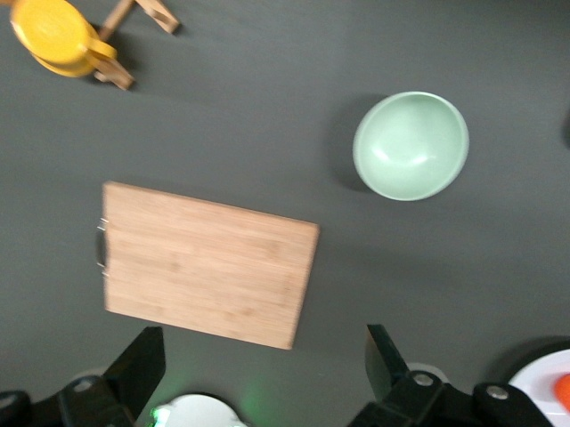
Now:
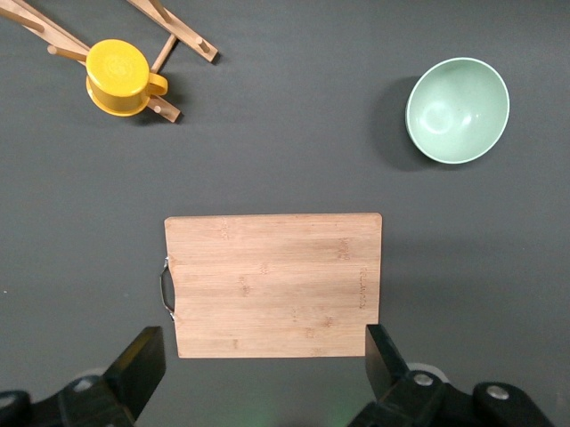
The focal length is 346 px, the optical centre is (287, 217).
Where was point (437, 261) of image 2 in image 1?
[364, 281]
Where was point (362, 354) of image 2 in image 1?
[277, 346]
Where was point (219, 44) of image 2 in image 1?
[181, 14]
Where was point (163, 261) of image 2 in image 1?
[99, 221]
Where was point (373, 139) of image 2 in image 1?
[326, 150]
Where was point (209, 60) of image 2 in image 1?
[167, 31]
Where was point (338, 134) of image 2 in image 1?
[291, 138]
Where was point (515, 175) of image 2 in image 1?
[460, 218]
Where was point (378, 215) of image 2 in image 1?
[314, 227]
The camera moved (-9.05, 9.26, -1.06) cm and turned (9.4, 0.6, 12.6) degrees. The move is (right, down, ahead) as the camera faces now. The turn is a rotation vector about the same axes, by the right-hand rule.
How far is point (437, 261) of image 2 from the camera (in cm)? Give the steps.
In image 1: (364, 281)
Lens distortion: small
With the camera's turn undone = (364, 281) rotated by (-9.4, -0.6, -12.6) degrees = (382, 322)
Shift in y = 322 - 261 = 61 px
Pixels from centre = 322 - 217 = 105 px
Depth = (focal length * move down - pixels from centre * move ahead) / shift = (346 * 9.26 - 105 * (-1.06)) / 61 = (3203.96 - (-111.3)) / 61 = 3315.26 / 61 = 54.3 cm
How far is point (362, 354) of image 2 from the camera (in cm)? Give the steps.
In image 1: (277, 346)
Lens distortion: small
With the camera's turn undone = (277, 346) rotated by (-9.4, -0.6, -12.6) degrees = (310, 414)
Shift in y = 414 - 354 = 60 px
Pixels from centre = 414 - 217 = 197 px
Depth = (focal length * move down - pixels from centre * move ahead) / shift = (346 * 9.26 - 197 * (-1.06)) / 60 = (3203.96 - (-208.82)) / 60 = 3412.78 / 60 = 56.9 cm
